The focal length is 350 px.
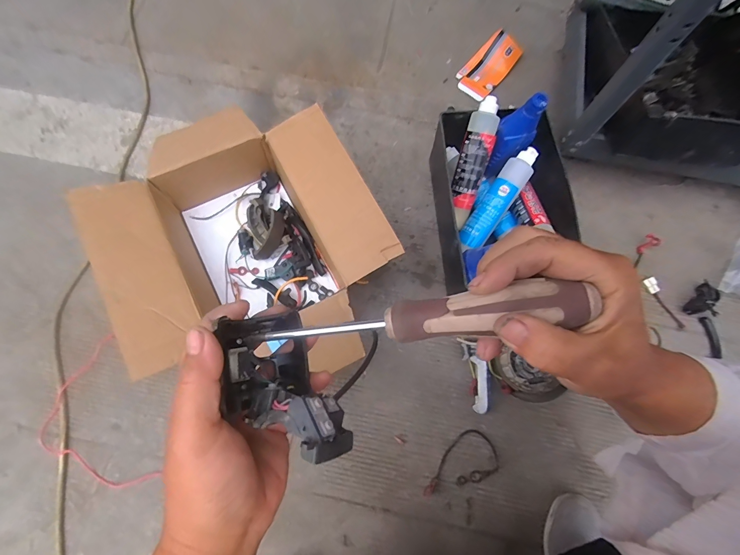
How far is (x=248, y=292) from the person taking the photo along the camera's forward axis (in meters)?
0.641

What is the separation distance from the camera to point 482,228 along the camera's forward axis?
2.092 feet

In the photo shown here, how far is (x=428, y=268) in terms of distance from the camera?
68.6 cm

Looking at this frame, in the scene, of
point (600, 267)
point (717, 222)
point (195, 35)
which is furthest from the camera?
point (195, 35)

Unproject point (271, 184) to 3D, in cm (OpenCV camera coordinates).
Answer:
(-19.6, -18.5, 70.2)

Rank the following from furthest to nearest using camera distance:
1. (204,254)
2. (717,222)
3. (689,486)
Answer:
(717,222)
(204,254)
(689,486)

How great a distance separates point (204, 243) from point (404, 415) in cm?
48.2

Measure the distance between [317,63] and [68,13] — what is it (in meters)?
0.642

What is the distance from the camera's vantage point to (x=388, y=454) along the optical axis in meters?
0.590

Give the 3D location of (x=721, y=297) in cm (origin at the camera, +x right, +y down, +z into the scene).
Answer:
(68.4, 3.9, 69.0)

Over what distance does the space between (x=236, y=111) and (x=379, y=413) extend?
594 millimetres

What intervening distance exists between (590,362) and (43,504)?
0.809 m

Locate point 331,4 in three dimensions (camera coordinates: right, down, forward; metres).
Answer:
(-0.091, -0.642, 0.834)

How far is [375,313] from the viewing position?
2.193ft

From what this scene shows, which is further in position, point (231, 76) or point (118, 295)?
point (231, 76)

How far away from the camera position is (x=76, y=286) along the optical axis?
2.170 ft

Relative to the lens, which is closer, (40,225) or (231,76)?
(40,225)

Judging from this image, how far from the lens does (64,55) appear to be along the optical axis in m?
0.822

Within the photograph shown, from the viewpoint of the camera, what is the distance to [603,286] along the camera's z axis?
0.186 metres

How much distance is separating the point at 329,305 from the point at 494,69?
70.6 centimetres

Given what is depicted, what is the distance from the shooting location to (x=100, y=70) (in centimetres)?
80.2

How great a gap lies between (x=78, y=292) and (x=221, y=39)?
63.2 centimetres
